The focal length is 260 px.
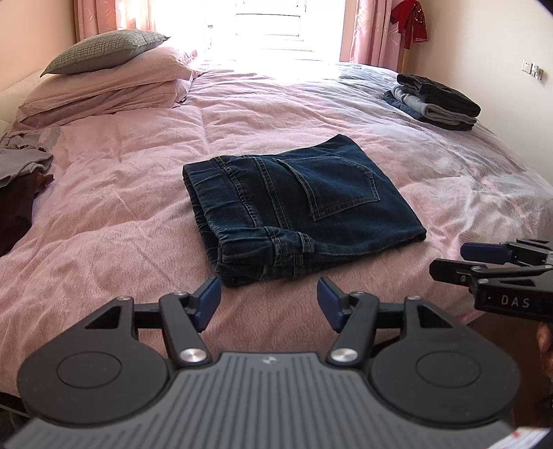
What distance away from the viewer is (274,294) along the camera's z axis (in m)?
0.25

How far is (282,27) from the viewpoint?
2.26 meters

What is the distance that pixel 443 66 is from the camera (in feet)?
5.17

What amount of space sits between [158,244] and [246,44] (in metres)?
2.79

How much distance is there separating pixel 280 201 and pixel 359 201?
0.343 ft

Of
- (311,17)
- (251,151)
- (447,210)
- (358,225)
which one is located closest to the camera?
(358,225)

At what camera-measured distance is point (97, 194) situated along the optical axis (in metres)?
0.35

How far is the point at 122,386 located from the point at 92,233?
33.2 centimetres

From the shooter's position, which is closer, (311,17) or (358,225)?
(358,225)

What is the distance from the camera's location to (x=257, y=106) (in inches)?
25.99

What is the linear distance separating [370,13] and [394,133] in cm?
184.5

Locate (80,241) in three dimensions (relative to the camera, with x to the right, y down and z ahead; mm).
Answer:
(-258, 32, 281)

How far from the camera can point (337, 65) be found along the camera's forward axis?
4.203 feet

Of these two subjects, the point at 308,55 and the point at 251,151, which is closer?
the point at 251,151

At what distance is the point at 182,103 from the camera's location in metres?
0.75

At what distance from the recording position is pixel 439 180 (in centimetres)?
44.5

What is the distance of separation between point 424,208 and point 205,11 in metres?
1.93

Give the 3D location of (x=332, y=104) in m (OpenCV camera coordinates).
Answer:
(0.199, -0.359, 0.737)

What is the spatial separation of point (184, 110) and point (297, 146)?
0.39 meters

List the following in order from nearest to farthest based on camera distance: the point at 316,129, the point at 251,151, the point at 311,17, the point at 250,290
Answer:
the point at 250,290 → the point at 251,151 → the point at 316,129 → the point at 311,17

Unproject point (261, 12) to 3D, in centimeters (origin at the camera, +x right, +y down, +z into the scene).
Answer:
(-8.1, -217.1, 206.5)

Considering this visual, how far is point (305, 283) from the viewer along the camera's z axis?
258 millimetres

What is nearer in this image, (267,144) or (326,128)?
(267,144)
